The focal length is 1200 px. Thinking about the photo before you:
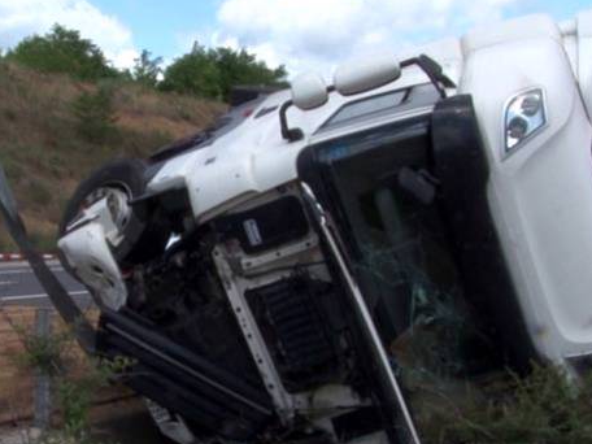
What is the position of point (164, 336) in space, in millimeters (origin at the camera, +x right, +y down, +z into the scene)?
(-640, 559, 5825)

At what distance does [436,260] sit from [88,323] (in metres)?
1.90

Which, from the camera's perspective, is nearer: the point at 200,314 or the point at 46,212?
the point at 200,314

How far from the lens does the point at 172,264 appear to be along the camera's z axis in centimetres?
597

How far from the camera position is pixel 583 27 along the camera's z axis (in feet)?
20.1

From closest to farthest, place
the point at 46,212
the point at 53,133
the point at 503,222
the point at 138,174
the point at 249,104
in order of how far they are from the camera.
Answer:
the point at 503,222 → the point at 138,174 → the point at 249,104 → the point at 46,212 → the point at 53,133

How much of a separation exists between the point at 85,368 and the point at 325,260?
131cm

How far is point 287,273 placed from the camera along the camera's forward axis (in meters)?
5.62

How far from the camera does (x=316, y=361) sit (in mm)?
5581

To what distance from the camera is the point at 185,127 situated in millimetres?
51728

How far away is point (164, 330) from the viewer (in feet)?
19.3

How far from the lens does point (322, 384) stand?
5.65 metres

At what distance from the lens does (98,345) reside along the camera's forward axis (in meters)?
5.87

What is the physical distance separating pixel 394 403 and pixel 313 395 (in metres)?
0.55

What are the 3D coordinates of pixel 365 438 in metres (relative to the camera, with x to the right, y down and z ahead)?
(0.32, 1.01, 5.66)

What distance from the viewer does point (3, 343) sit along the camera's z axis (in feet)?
28.8

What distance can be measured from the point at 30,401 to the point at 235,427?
5.83 feet

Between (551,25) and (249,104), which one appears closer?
(551,25)

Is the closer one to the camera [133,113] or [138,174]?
[138,174]

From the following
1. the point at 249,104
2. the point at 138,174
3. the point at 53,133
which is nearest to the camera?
the point at 138,174

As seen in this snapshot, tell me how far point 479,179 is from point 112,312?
1.89 meters

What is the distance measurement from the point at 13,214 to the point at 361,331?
7.11ft

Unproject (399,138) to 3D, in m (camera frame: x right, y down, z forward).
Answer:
(0.45, -0.37, 5.37)
